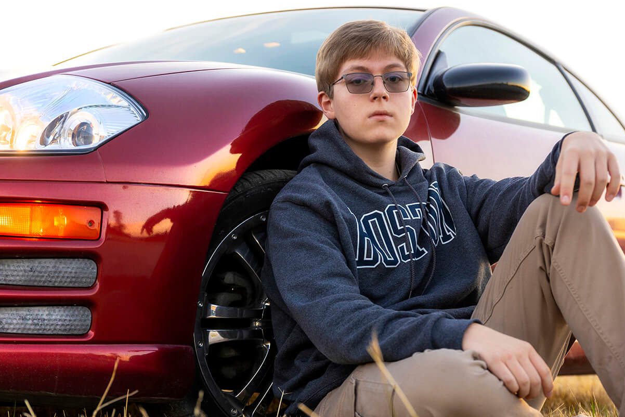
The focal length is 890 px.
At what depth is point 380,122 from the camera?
7.50 feet

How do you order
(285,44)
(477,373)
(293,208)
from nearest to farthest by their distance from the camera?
(477,373) → (293,208) → (285,44)

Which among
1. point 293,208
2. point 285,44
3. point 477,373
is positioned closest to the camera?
point 477,373

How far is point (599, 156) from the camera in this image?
208cm

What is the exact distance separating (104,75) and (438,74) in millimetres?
1107

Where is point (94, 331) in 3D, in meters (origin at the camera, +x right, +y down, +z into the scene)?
(-0.47, 0.27, 1.95)

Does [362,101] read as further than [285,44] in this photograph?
No

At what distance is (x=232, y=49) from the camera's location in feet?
9.88

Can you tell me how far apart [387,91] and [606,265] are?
2.34 ft

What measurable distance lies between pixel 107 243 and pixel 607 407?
2.37 m

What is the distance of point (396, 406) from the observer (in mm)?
1868

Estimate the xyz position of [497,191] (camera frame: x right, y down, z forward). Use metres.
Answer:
(0.50, -0.05, 2.37)

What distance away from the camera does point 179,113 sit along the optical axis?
2078mm

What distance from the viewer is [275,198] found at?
7.19 feet

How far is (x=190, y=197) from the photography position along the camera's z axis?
203 centimetres

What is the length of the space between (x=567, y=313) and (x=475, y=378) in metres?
0.37

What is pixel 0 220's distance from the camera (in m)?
1.94

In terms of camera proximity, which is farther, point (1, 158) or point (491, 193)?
point (491, 193)

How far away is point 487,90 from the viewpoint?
2.71 meters

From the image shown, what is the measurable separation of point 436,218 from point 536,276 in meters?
0.36

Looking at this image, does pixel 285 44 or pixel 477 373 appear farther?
pixel 285 44

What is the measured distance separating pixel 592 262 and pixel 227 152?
889 millimetres

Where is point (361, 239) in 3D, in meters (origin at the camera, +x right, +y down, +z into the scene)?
(0.12, 0.08, 2.19)
